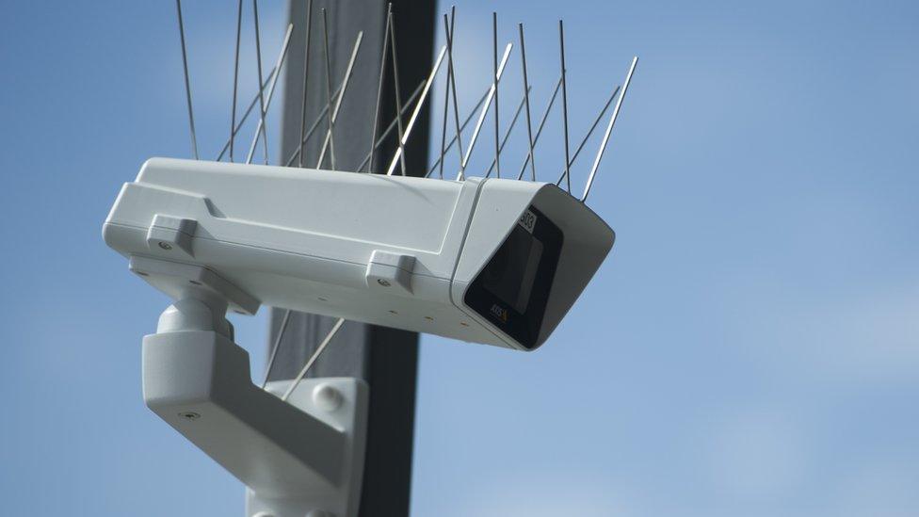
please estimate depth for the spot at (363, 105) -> It's 1.6 meters away.
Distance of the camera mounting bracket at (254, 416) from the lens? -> The camera mounting bracket at (254, 416) sits about 1.4 meters away.
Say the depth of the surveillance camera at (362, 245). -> Looks like 1.3 meters.
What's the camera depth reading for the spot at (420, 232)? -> Roughly 1.2 meters from the viewpoint.
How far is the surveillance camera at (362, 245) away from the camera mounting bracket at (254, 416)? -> approx 0.2 meters
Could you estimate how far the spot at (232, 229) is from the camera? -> The depth is 1.3 meters.
